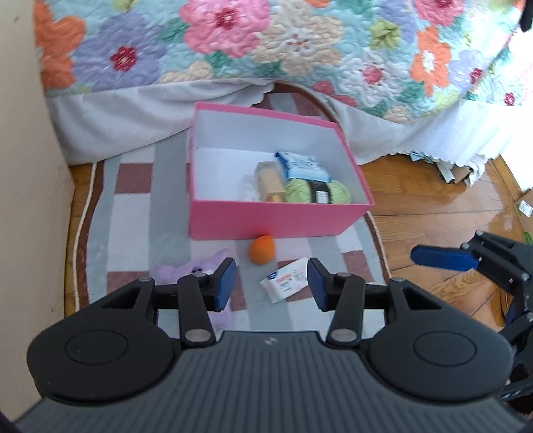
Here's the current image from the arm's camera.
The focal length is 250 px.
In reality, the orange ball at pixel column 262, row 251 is 0.041 m wide.
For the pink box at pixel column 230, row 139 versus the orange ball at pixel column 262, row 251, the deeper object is the pink box.
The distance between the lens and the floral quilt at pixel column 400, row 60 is 0.367 m.
